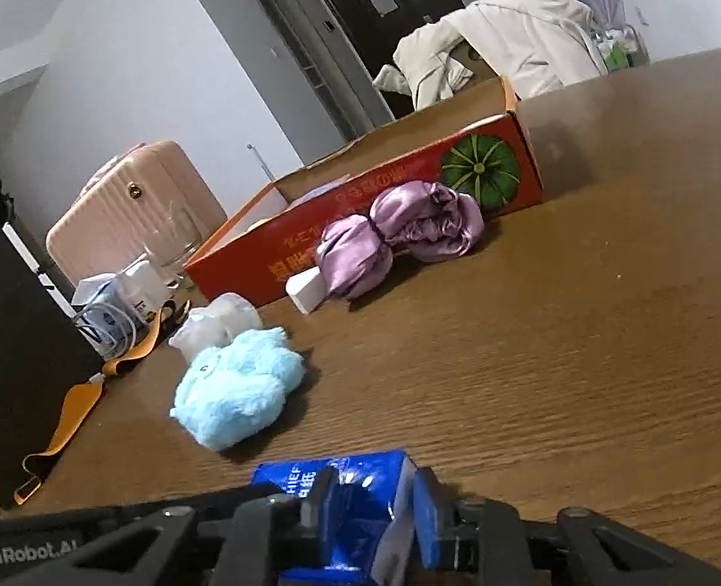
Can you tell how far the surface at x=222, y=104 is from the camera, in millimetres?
2771

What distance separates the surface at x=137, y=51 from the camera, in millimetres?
2642

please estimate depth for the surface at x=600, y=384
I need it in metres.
0.166

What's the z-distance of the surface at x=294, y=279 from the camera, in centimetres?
38.7

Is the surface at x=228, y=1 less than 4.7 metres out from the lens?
Yes

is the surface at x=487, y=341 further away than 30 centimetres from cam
No

